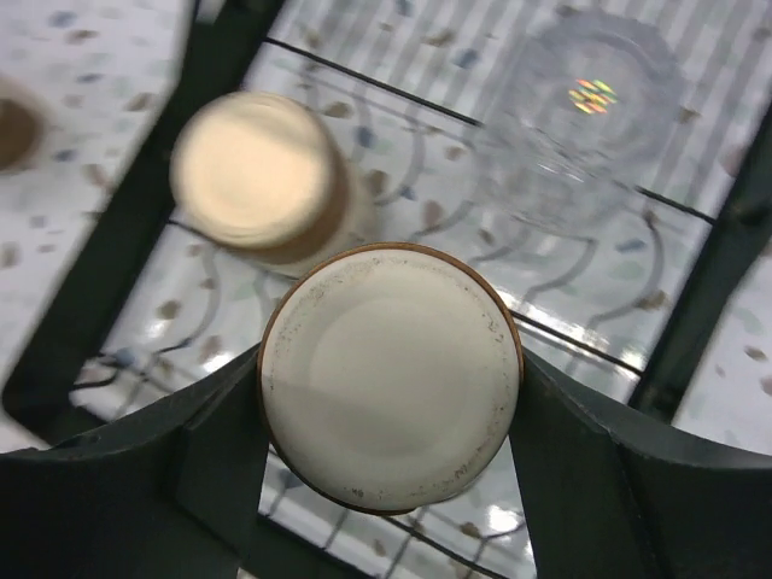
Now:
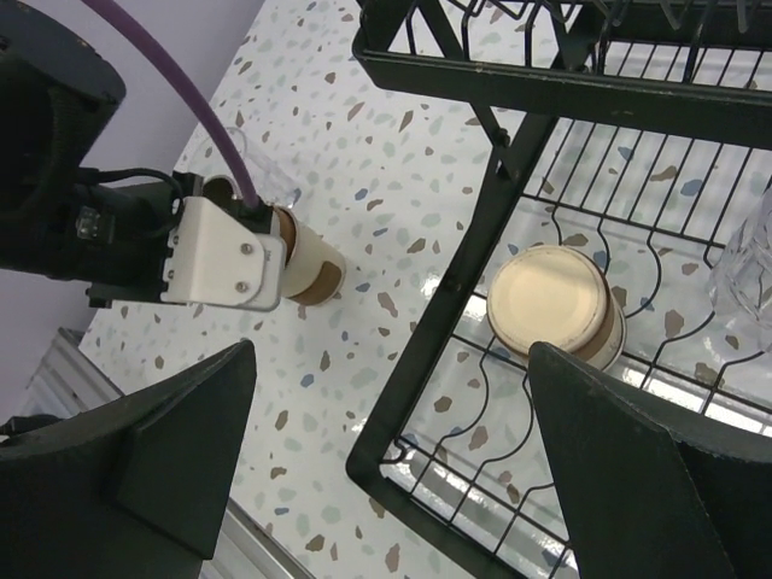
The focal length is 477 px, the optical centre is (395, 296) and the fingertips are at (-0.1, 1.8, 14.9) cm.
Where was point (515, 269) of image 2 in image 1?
[215, 123]
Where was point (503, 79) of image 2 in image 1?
out of view
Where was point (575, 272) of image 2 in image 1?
[296, 133]
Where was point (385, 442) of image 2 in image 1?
[77, 360]
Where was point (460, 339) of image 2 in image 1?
[184, 227]
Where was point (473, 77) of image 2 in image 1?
out of view
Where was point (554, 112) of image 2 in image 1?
out of view
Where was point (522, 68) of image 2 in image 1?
out of view
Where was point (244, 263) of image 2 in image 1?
out of view
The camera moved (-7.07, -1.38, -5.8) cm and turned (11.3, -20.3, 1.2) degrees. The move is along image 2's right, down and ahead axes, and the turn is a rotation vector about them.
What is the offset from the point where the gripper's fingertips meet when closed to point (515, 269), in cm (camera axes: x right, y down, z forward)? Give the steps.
Same point in image 1: (215, 123)
Lens distortion: small
Without the rotation = (215, 123) rotated by (-11.3, 20.3, -1.2) degrees = (394, 233)
Parallax in x = 394 - 515 = -121 px
Pixels from centre = 394 - 395 = -1 px
Depth = (focal length * move right - pixels from centre * move ahead) / parallax = (477 * (-7.07) - (-1) * (-5.8)) / (-121) = (-3372.39 - 5.8) / (-121) = -3378.19 / (-121) = 27.9 cm
Right of the camera = (x - centre x) * depth / focal length = (515 - 395) * 27.9 / 477 = 7.0 cm
Down from the camera = (y - centre y) * depth / focal length = (269 - 296) * 27.9 / 477 = -1.6 cm
Offset = (right, down, depth) - fingertips = (7.0, -1.6, 27.9) - (-0.1, 1.8, 14.9) = (7.1, -3.4, 13.0) cm
Between the fingers? no
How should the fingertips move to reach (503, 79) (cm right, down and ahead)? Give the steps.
Same point in image 1: out of view, so can't triangulate
Estimated depth: about 14.9 cm
Right of the camera = (x - centre x) * depth / focal length = (503 - 395) * 14.9 / 477 = 3.4 cm
Down from the camera = (y - centre y) * depth / focal length = (79 - 296) * 14.9 / 477 = -6.8 cm
Offset = (right, down, depth) - fingertips = (3.4, -6.8, 14.9) - (-0.1, 1.8, 14.9) = (3.5, -8.6, 0.0) cm
Between the fingers? no
